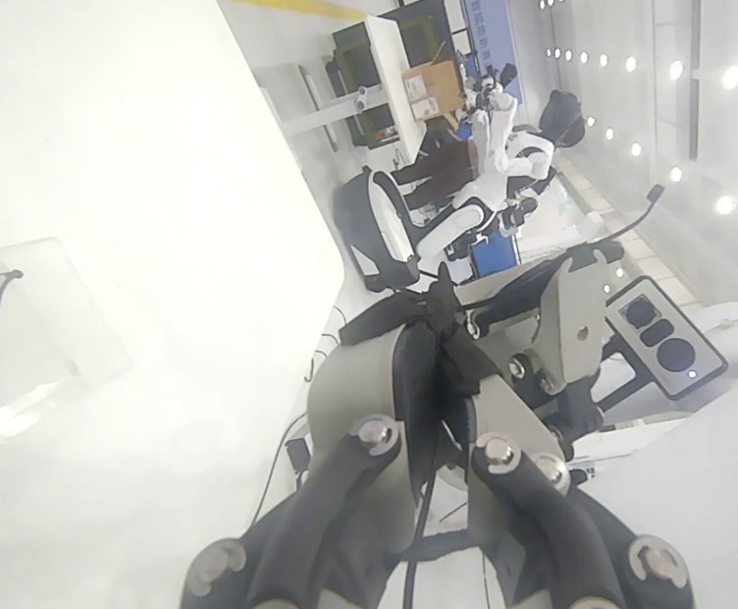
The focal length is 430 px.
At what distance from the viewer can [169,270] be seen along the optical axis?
45.1cm

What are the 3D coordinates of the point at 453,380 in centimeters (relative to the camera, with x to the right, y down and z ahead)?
(2.3, 2.1, 11.2)

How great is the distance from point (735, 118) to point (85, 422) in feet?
19.590

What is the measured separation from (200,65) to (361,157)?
2634 mm

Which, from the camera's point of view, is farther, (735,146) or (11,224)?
(735,146)

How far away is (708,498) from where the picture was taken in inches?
11.52

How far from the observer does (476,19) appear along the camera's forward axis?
5612mm

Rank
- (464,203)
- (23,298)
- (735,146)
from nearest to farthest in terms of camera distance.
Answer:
(23,298), (464,203), (735,146)

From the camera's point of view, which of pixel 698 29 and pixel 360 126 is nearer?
pixel 360 126

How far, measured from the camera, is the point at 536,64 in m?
6.151

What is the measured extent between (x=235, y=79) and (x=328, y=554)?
706 millimetres

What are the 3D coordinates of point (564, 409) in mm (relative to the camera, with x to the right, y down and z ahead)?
(78, 41, 158)

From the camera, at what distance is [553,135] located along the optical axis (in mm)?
2403

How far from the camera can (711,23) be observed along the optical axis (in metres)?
4.284

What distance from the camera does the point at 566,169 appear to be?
20.561 ft

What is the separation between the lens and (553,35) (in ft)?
19.904

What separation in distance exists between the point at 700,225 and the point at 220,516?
6.287 m

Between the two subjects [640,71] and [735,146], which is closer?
[735,146]

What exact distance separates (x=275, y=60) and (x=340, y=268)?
6.354ft

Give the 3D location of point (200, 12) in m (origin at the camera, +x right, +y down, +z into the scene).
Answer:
(-0.199, -0.363, 0.635)

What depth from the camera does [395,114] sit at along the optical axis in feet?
6.464

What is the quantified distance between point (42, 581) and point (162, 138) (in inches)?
15.45

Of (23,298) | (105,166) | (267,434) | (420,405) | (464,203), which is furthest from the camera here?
(464,203)
